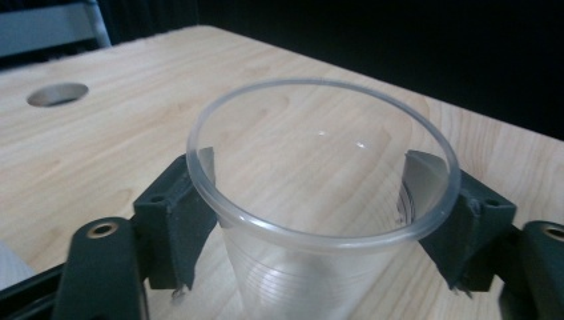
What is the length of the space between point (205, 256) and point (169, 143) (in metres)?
0.108

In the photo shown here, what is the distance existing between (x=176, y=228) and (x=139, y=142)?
17.7 centimetres

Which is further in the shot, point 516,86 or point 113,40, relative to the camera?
point 113,40

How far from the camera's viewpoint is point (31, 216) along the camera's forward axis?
0.547 ft

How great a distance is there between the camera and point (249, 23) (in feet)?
3.729

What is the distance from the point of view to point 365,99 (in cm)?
12.1

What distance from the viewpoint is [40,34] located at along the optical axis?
1.288 meters

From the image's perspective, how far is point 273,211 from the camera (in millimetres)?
176

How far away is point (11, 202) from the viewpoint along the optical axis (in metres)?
0.174

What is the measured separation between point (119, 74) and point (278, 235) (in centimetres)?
32.6

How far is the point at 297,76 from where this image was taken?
329mm

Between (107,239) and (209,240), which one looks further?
(209,240)

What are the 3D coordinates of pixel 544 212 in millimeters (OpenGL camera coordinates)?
(172, -34, -188)

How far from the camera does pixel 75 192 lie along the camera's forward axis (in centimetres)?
18.2

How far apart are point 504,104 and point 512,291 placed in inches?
22.49

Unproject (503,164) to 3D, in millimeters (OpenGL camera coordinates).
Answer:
(174, -3, -225)

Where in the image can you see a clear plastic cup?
(313, 266)

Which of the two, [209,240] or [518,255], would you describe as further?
[209,240]
